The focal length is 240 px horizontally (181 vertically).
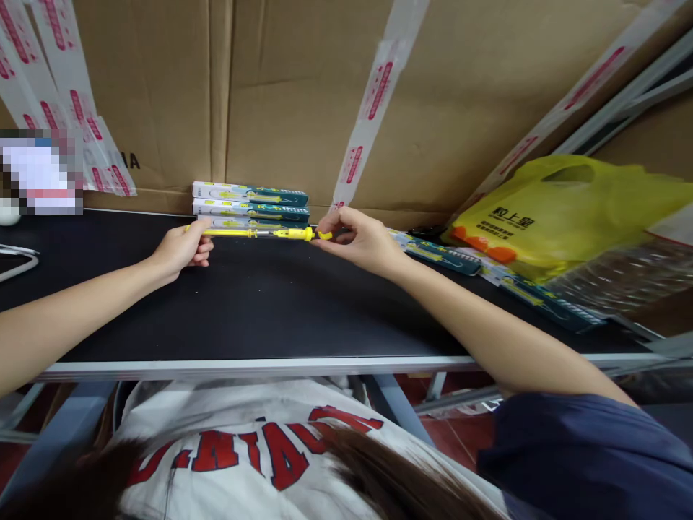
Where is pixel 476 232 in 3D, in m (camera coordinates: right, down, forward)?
(0.228, -0.068, 0.582)

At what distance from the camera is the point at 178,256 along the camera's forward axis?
222 millimetres

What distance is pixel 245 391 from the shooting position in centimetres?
27.8

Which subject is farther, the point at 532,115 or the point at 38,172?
the point at 532,115

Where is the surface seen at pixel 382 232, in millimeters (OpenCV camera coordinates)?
(35, -41, 298)

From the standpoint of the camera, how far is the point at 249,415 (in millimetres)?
231

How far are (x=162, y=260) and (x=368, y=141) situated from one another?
0.44 m

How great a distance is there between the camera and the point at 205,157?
1.178ft

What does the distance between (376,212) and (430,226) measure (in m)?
0.16

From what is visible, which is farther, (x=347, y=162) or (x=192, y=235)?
(x=347, y=162)

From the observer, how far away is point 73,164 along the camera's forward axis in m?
0.28

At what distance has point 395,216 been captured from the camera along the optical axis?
2.023 ft

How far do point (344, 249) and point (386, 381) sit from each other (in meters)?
0.35

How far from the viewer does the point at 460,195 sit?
0.66m

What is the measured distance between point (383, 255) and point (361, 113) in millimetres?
326

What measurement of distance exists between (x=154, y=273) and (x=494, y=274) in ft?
1.83

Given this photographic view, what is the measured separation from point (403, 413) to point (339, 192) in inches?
20.61

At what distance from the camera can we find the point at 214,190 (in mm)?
383

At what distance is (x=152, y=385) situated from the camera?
0.32 meters

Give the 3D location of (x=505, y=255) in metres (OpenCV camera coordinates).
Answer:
(0.258, -0.010, 0.552)
